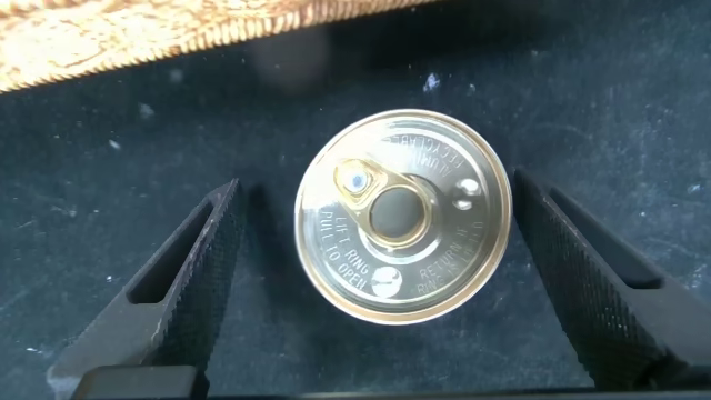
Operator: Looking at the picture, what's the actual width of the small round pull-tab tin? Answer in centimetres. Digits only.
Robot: 6.0
